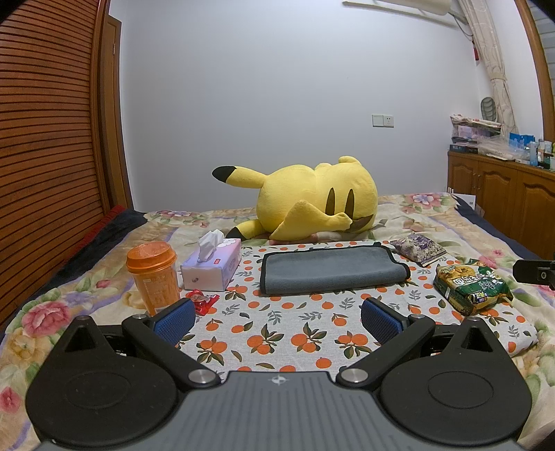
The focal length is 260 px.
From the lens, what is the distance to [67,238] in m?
0.625

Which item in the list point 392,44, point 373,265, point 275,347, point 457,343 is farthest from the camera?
point 392,44

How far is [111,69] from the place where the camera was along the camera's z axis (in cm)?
135.7

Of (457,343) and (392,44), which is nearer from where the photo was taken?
(457,343)

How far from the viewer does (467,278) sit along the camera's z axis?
398mm

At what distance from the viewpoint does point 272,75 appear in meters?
1.575

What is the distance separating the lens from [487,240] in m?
0.674

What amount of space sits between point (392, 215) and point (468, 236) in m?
0.320

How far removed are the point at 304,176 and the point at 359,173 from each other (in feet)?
0.574

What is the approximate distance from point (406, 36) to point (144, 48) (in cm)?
211.1

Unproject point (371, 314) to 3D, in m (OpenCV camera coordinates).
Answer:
(0.047, 0.038, 0.124)

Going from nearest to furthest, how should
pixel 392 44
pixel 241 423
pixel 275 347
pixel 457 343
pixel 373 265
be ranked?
1. pixel 241 423
2. pixel 457 343
3. pixel 275 347
4. pixel 373 265
5. pixel 392 44

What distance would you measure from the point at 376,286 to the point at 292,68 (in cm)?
170.1

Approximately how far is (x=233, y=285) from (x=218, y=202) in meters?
1.480

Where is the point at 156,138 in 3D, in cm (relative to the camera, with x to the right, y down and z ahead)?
(-95.5, -78.7, 172.9)

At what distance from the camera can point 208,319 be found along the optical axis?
423 mm

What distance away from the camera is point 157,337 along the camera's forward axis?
0.078m

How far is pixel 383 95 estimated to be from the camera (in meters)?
1.604

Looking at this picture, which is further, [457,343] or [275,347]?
[275,347]

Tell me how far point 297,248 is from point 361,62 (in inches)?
65.42

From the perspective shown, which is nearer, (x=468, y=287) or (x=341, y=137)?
(x=468, y=287)

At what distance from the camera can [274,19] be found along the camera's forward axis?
54.95 inches

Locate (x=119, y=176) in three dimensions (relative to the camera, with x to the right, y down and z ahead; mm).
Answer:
(-1245, -494, 1679)
